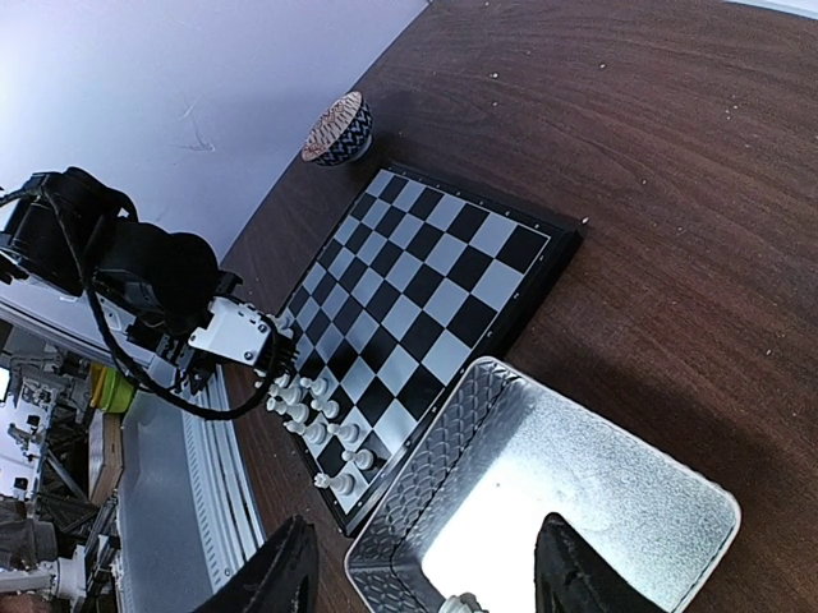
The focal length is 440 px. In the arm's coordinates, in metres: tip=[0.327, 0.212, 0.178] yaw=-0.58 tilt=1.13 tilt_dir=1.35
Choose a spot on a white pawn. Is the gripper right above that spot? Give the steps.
White pawn: pixel (341, 484)
Going straight down, the gripper lands at: (602, 533)
Gap right in the image ≈ -0.190 m
Gap up in the image ≈ 0.053 m
Image right, in the arm's axes = (cos(yaw), sin(yaw)) = (cos(-0.58), sin(-0.58)) = (0.836, -0.548)
Image up, in the arm's axes = (-sin(yaw), cos(yaw)) = (0.548, 0.836)
Move = gap right × image right + gap up × image up = -0.190 × (0.836, -0.548) + 0.053 × (0.548, 0.836) = (-0.130, 0.148) m
New position = tip + move = (0.327, 0.212) + (-0.130, 0.148) = (0.197, 0.360) m
Distance to move = √((-0.130)² + 0.148²) = 0.197 m
Lined up (within 0.02 m)? 0.197 ≥ 0.02, so no
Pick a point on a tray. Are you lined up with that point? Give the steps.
Tray: pixel (509, 454)
Going straight down, the gripper lands at: (602, 533)
Gap right in the image ≈ -0.053 m
Gap up in the image ≈ 0.059 m
Image right, in the arm's axes = (cos(yaw), sin(yaw)) = (cos(-0.58), sin(-0.58)) = (0.836, -0.548)
Image up, in the arm's axes = (-sin(yaw), cos(yaw)) = (0.548, 0.836)
Move = gap right × image right + gap up × image up = -0.053 × (0.836, -0.548) + 0.059 × (0.548, 0.836) = (-0.012, 0.078) m
New position = tip + move = (0.327, 0.212) + (-0.012, 0.078) = (0.315, 0.290) m
Distance to move = √((-0.012)² + 0.078²) = 0.079 m
Lined up (within 0.02 m)? 0.079 ≥ 0.02, so no
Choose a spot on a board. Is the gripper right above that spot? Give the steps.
Board: pixel (430, 275)
Going straight down, the gripper lands at: (602, 533)
Gap right in the image ≈ -0.098 m
Gap up in the image ≈ 0.210 m
Image right, in the arm's axes = (cos(yaw), sin(yaw)) = (cos(-0.58), sin(-0.58)) = (0.836, -0.548)
Image up, in the arm's axes = (-sin(yaw), cos(yaw)) = (0.548, 0.836)
Move = gap right × image right + gap up × image up = -0.098 × (0.836, -0.548) + 0.210 × (0.548, 0.836) = (0.033, 0.229) m
New position = tip + move = (0.327, 0.212) + (0.033, 0.229) = (0.360, 0.441) m
Distance to move = √(0.033² + 0.229²) = 0.231 m
Lined up (within 0.02 m)? 0.231 ≥ 0.02, so no
